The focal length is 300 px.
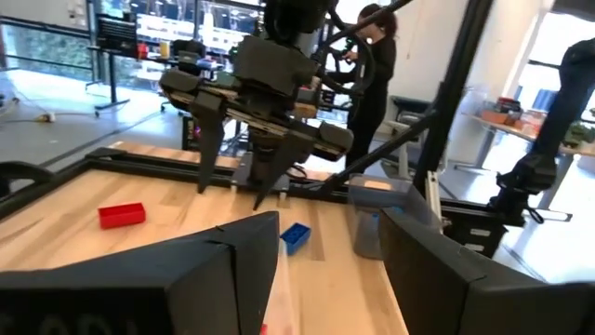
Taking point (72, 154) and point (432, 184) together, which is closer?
point (432, 184)

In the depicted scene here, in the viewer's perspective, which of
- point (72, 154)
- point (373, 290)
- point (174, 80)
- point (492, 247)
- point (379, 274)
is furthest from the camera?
point (72, 154)

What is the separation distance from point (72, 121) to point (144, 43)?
1.191m

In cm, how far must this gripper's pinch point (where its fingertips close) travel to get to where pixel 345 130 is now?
18.4

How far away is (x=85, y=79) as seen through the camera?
390.9 cm

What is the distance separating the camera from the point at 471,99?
3655 millimetres

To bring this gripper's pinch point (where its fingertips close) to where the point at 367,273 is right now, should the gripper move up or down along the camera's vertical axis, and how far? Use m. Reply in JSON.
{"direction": "down", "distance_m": 0.143}

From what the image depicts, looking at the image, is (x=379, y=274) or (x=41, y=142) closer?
(x=379, y=274)

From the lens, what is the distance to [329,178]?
0.685 m

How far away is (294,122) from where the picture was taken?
28.2cm

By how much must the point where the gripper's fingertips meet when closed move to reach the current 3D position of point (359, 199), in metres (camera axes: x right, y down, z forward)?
(0.116, 0.044, 0.540)

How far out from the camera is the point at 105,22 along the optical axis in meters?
3.430

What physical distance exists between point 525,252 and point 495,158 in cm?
165.6

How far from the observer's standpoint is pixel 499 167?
3715 millimetres

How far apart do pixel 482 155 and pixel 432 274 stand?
172.64 inches

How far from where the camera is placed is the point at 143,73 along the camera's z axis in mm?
3917

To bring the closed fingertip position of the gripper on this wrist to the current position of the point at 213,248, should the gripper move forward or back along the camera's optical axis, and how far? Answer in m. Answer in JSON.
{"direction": "back", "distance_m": 0.048}

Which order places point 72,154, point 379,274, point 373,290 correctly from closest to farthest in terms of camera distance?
1. point 373,290
2. point 379,274
3. point 72,154

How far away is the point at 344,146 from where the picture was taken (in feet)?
0.907

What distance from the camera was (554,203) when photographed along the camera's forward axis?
361.0 cm

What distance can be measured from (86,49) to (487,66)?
16.312ft

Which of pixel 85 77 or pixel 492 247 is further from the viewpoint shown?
pixel 85 77

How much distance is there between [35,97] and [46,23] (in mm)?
898

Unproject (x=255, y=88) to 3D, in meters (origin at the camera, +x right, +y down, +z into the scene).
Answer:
(-0.040, -0.072, 0.265)

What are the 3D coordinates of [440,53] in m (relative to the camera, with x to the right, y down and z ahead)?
(1.789, -1.499, 3.835)

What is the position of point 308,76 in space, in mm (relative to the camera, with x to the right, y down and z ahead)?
(6, -73, 233)

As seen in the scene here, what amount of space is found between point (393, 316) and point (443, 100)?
0.437 m
